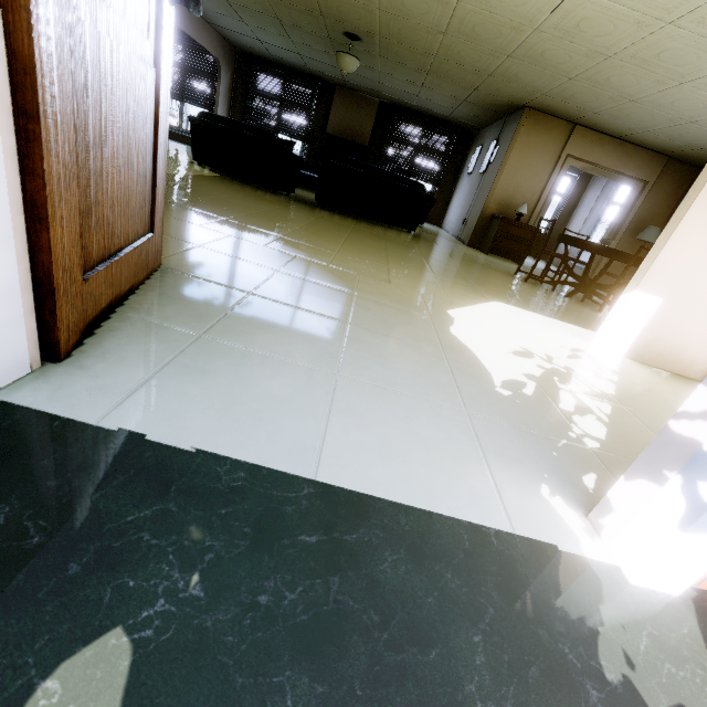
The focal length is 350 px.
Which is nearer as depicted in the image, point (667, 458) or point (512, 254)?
point (667, 458)

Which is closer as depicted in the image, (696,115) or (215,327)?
(215,327)

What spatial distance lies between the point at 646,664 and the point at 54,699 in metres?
0.95

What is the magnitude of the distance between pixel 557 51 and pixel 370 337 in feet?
18.2

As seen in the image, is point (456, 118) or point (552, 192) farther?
point (456, 118)

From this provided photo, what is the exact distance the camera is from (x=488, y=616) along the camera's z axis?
656 mm

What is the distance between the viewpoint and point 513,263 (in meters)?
7.65

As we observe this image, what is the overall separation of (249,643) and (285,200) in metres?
5.97

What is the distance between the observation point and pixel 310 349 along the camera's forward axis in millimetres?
1390

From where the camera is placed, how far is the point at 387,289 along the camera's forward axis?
2545mm

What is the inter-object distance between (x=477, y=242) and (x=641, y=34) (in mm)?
4439

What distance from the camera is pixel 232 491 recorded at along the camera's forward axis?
73cm

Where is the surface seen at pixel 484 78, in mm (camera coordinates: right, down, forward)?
(2351, -4929, 6348)

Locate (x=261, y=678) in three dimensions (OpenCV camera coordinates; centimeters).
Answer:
(-13, 45, 49)

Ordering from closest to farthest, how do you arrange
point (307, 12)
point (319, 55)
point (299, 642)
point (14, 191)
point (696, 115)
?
point (299, 642) → point (14, 191) → point (696, 115) → point (307, 12) → point (319, 55)

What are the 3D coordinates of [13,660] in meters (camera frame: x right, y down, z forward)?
(-0.42, 0.38, 0.44)

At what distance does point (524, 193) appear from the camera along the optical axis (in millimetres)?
7645

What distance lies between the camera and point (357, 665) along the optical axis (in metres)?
0.53

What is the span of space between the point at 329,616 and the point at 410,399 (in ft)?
2.57

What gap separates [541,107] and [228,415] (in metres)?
8.64

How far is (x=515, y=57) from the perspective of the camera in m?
5.20

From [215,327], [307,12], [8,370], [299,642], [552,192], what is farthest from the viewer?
[552,192]

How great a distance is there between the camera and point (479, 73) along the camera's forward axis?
6.17m
